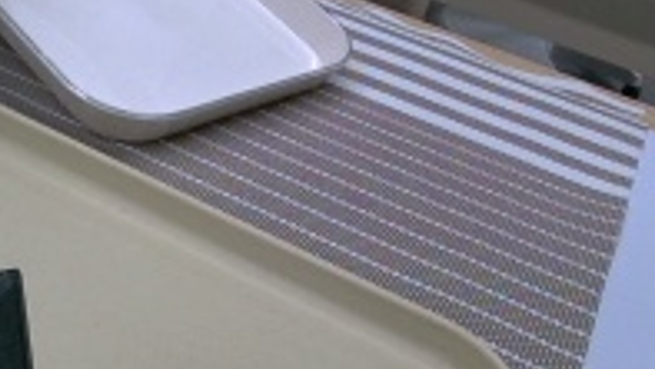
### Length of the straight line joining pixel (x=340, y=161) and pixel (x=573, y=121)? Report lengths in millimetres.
About 144 millimetres

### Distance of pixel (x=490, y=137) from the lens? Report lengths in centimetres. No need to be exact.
About 34 centimetres

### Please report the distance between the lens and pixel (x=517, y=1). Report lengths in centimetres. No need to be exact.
About 142 centimetres

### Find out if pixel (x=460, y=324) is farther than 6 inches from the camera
Yes

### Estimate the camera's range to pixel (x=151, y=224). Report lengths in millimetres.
About 229 millimetres

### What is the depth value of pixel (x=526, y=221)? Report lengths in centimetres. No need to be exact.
About 29 centimetres

